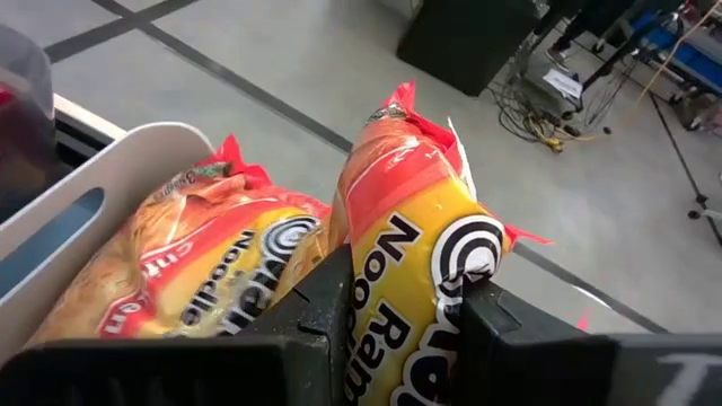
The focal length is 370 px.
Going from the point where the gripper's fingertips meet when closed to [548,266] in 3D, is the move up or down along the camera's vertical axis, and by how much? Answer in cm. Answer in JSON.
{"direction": "down", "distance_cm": 28.0}

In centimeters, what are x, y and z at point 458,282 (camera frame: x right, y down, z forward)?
(2.1, 1.7, 7.8)

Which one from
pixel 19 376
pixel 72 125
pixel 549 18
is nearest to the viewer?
pixel 19 376

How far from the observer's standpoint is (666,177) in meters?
2.866

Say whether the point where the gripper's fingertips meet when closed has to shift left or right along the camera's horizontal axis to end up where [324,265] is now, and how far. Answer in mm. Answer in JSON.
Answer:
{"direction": "left", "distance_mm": 19}

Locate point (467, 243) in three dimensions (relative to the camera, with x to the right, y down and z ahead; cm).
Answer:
(2.3, 0.9, 8.1)

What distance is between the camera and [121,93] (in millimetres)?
1239

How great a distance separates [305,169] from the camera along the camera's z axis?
139.2 centimetres

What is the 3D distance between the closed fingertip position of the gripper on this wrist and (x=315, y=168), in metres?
1.328

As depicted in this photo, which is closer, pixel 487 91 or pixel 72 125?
pixel 72 125

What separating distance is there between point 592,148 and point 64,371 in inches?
123.17

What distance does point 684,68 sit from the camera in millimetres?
3406

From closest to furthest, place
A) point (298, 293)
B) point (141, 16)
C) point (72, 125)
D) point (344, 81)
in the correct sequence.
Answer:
point (298, 293), point (72, 125), point (141, 16), point (344, 81)

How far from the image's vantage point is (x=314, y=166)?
1421mm

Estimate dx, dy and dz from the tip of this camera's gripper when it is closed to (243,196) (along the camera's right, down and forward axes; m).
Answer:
(-0.064, -0.021, 0.059)

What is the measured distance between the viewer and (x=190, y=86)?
138.8cm

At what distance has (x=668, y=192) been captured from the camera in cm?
273.7

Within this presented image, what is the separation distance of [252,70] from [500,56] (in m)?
1.369

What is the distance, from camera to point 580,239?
1931mm

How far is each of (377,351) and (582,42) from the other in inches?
170.22

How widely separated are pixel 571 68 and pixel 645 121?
101.7cm

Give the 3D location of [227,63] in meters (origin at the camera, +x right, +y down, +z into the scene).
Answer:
(-0.562, -0.582, 1.544)

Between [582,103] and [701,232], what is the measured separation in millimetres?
1221

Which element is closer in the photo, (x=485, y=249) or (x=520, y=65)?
(x=485, y=249)

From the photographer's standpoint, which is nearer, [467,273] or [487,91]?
[467,273]

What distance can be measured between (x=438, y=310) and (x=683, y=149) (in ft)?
14.602

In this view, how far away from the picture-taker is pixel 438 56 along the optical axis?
2.145m
